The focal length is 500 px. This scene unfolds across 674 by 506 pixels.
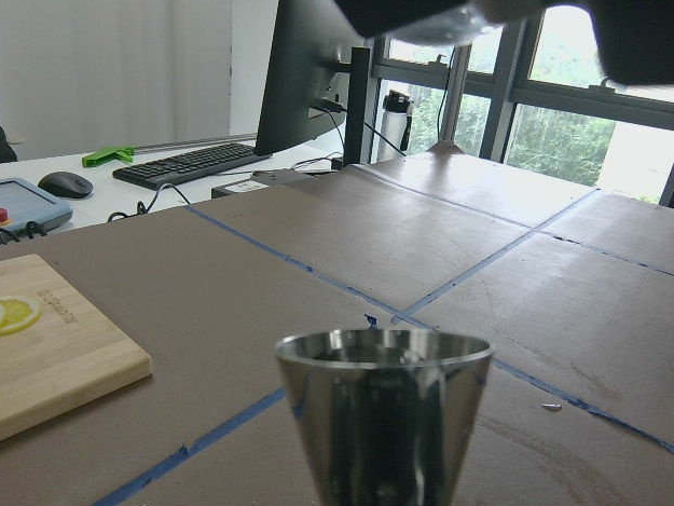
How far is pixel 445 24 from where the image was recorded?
0.135m

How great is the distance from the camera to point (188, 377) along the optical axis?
409mm

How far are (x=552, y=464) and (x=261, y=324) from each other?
27.7 centimetres

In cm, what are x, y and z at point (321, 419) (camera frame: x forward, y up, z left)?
(9.6, -3.2, 0.3)

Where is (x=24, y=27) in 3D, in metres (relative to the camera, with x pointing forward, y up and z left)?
(2.155, 0.973, 1.349)

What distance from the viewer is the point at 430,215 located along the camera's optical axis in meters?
0.837

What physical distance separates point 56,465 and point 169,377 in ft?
0.342

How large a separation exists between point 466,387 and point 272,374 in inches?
13.52

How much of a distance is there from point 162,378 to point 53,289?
160mm

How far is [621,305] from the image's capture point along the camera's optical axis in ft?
1.992

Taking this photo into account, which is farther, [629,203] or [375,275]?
[629,203]

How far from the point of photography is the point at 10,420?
0.329 metres

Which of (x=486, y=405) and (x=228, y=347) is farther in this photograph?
(x=228, y=347)

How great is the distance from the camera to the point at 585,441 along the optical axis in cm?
38.7

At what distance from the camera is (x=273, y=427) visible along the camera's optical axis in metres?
0.368

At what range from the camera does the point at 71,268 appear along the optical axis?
549 mm

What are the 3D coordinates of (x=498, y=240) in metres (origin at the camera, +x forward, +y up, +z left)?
(0.766, 0.020, -0.247)

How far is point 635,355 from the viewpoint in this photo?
1.663 feet

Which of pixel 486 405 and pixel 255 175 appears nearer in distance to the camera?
pixel 486 405

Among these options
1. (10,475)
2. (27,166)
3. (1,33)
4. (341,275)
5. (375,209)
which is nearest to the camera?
(10,475)

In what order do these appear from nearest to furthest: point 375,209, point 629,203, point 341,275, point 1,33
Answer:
point 341,275 < point 375,209 < point 629,203 < point 1,33

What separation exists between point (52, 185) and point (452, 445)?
1.091 m

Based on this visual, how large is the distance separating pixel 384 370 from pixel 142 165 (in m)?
1.221
